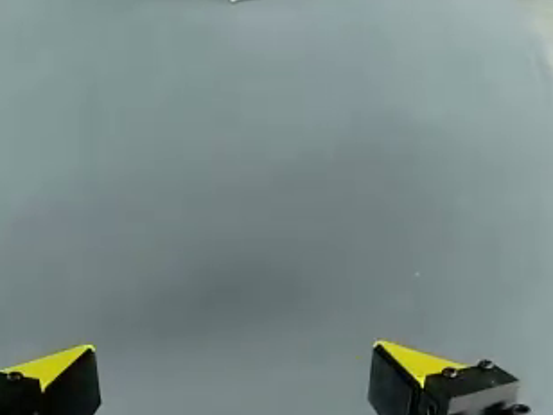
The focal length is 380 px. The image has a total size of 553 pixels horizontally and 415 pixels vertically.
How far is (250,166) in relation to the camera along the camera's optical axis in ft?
0.813

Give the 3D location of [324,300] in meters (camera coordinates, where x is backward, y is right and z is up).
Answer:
(-0.240, 0.032, -0.060)

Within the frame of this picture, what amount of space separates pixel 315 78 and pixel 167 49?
110 mm

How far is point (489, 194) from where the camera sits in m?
0.251

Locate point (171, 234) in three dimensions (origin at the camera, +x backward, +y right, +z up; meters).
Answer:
(-0.242, -0.069, -0.018)

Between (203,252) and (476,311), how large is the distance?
19.9cm

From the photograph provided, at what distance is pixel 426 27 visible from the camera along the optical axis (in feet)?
0.864

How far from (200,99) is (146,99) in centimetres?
3.9

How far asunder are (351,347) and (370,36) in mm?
222

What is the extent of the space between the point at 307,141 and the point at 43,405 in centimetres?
21.7

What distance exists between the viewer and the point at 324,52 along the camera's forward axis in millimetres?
258

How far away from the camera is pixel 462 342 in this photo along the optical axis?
0.239 m

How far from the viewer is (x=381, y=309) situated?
0.789ft

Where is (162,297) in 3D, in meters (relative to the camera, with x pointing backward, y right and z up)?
(-0.238, -0.074, -0.060)

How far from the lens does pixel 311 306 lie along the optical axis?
24.0cm

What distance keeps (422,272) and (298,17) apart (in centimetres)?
20.4

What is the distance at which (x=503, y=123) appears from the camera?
0.257 metres

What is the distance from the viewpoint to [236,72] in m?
0.254
